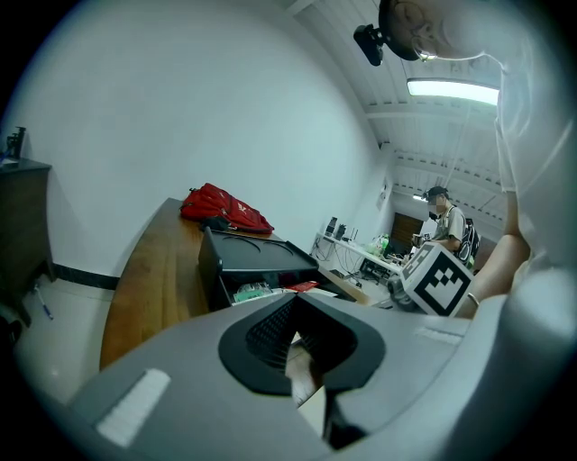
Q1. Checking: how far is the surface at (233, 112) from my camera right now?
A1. About 67.1 centimeters.

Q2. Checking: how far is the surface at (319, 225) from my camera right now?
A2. About 167.7 centimeters.

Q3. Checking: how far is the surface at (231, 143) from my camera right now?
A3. About 74.9 centimeters.

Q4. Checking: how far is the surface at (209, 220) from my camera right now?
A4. About 46.2 centimeters.

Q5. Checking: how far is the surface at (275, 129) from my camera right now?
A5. About 88.8 centimeters.

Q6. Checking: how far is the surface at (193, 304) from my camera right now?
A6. About 16.7 centimeters.

